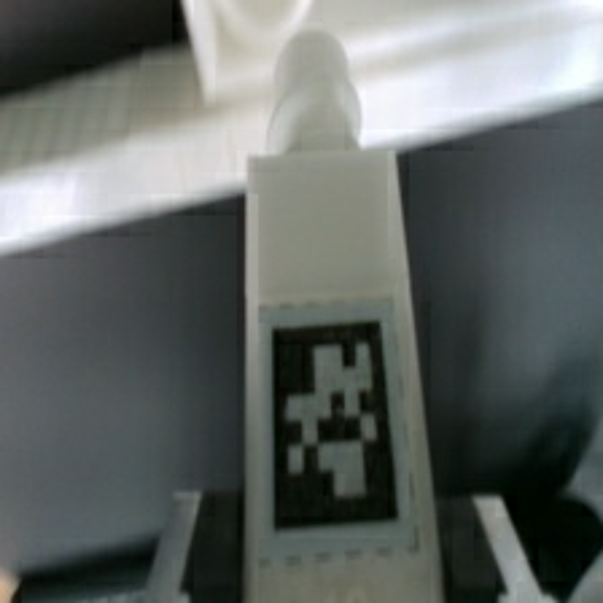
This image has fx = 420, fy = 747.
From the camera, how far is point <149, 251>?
22.8 cm
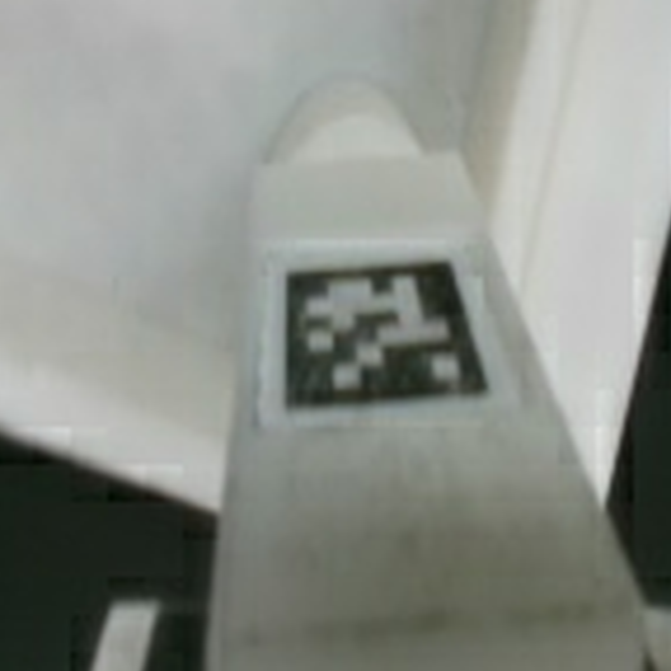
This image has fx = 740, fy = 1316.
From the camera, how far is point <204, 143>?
14.1 cm
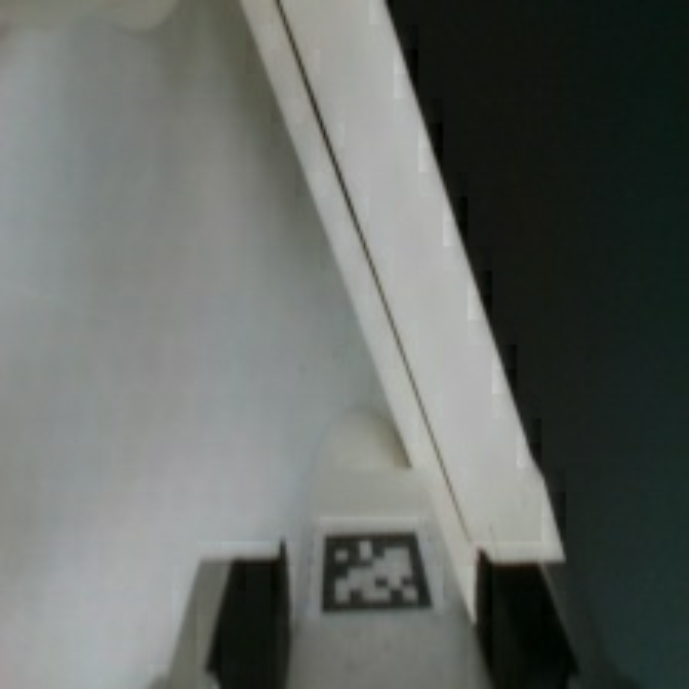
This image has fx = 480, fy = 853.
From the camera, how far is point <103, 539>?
15.8 cm
